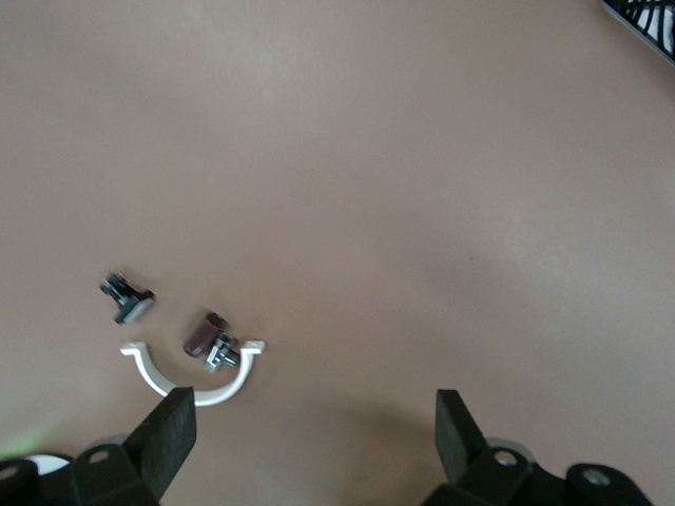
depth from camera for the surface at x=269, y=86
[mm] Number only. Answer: 486
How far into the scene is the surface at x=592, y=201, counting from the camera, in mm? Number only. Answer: 505
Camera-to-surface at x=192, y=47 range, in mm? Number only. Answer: 478
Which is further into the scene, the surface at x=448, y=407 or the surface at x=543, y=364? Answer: surface at x=543, y=364
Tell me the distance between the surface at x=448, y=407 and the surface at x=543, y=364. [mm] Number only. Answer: 506
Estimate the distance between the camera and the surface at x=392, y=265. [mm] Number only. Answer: 539
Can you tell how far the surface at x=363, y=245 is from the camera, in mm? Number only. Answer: 533
